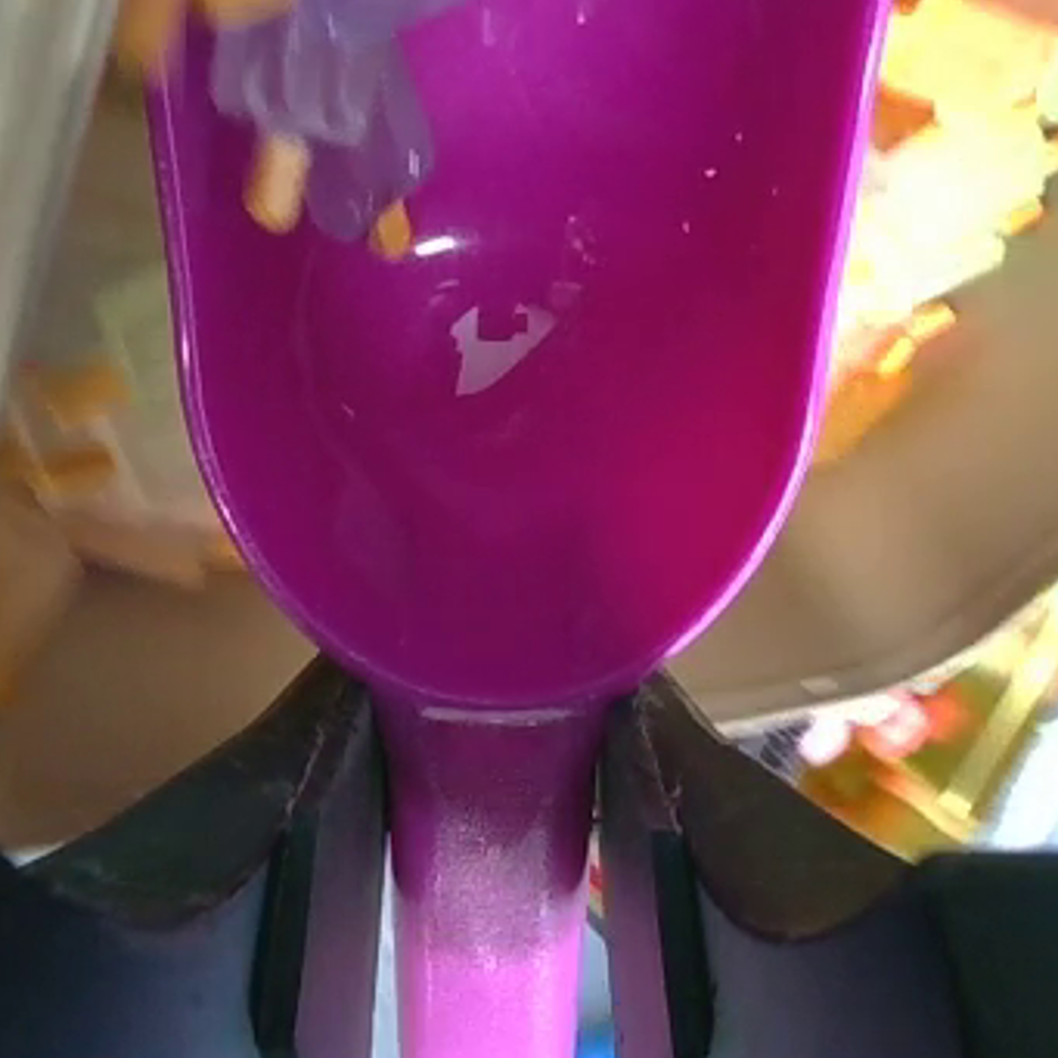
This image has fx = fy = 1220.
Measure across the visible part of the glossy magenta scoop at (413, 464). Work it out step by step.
Real size ≈ 5.4 cm
Opposite edges: (193, 426), (774, 527)
Size in the image = √((774 - 193)² + (527 - 426)²) = 590 px
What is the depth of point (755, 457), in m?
0.115
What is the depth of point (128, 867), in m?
0.073
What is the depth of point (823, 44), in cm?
10.6
